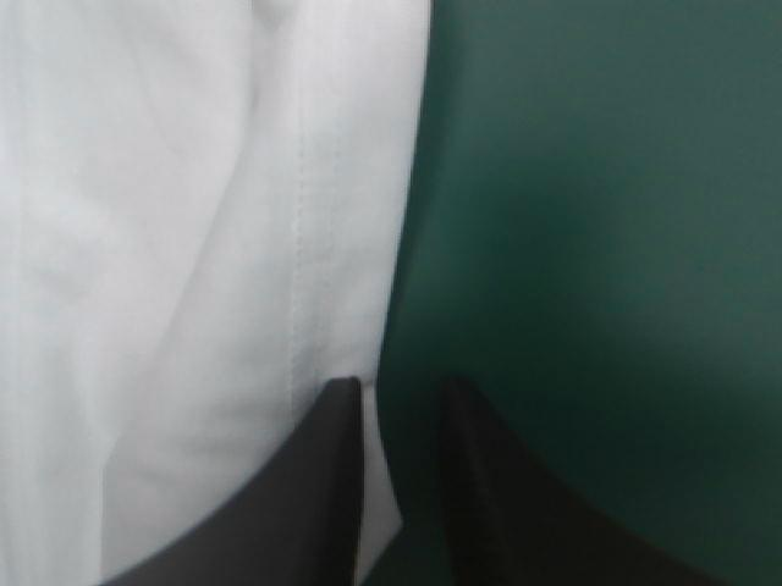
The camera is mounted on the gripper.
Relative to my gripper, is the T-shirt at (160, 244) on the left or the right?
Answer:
Going by the photo, left.
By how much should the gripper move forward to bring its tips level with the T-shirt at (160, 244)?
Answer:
Close to 0.019 metres.
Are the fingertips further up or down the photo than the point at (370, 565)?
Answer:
The fingertips are further up in the photo.
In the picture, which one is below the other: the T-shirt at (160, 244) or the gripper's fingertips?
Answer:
The gripper's fingertips appear below the T-shirt at (160, 244) in the picture.
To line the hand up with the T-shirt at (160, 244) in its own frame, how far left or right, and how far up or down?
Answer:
It's 0.050 metres to the left and 0.032 metres up.
